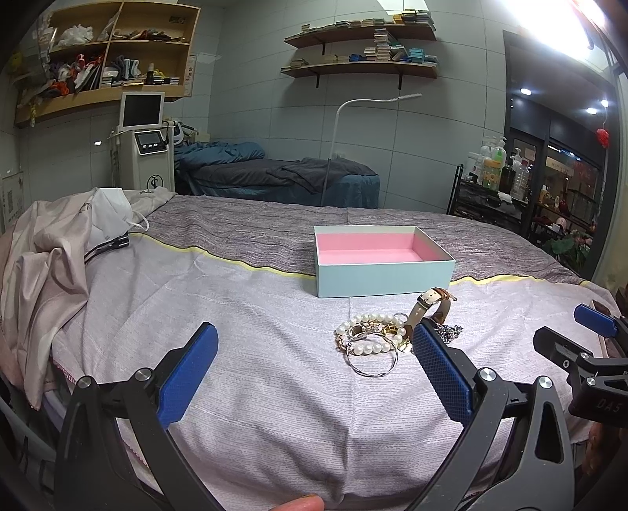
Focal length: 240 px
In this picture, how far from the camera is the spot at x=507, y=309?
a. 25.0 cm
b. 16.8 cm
a.
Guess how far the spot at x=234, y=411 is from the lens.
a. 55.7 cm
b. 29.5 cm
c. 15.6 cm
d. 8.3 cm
c.
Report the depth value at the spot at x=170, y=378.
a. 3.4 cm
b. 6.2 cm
b.
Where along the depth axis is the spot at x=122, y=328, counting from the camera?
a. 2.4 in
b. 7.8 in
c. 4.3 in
b.
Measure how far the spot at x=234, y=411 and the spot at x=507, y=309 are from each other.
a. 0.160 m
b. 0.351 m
b.
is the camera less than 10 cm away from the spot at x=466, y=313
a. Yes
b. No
b.
